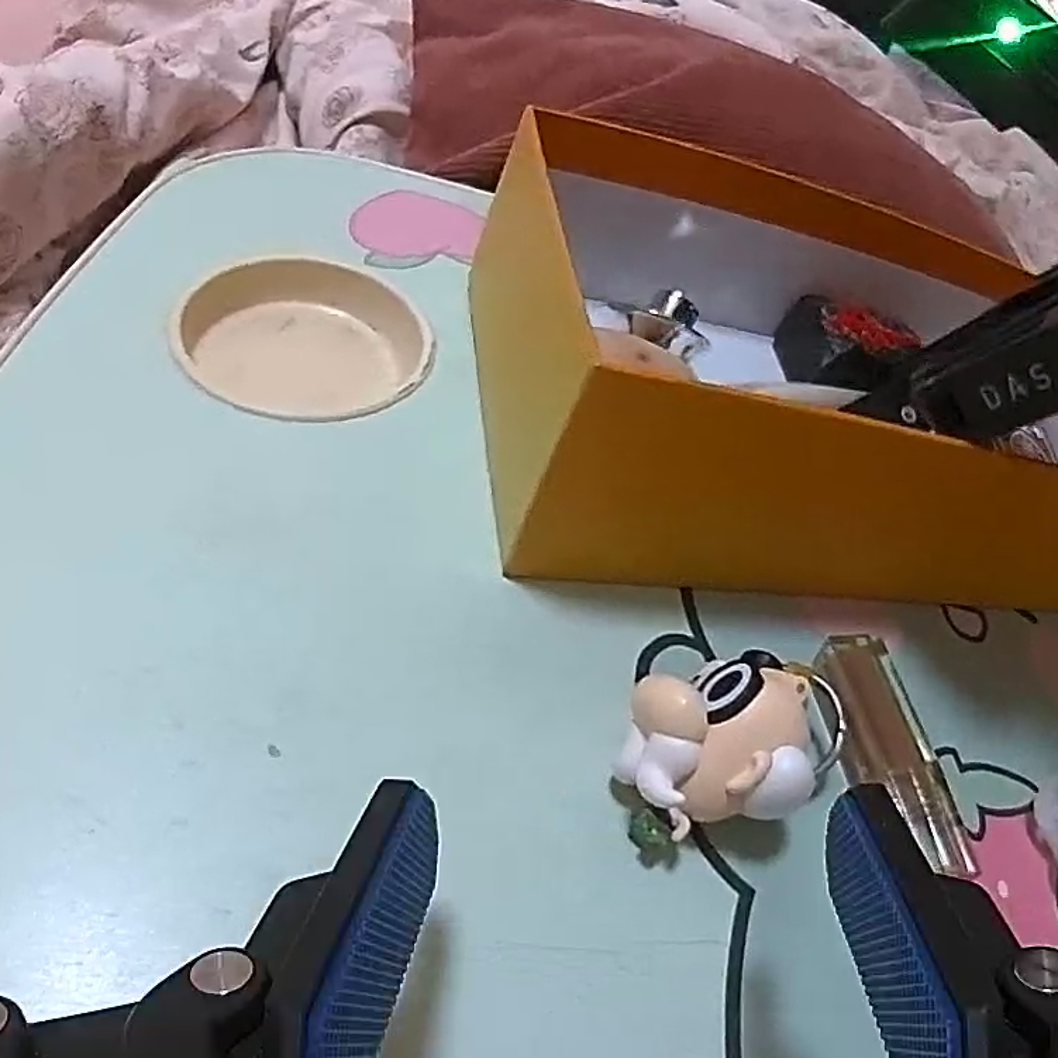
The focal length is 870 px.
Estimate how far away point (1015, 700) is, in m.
0.254
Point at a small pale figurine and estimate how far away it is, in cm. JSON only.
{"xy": [713, 747], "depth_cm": 16.3}
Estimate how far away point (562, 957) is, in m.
0.156
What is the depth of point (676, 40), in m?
0.360
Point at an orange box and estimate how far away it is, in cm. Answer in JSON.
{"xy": [619, 474], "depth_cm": 18.5}
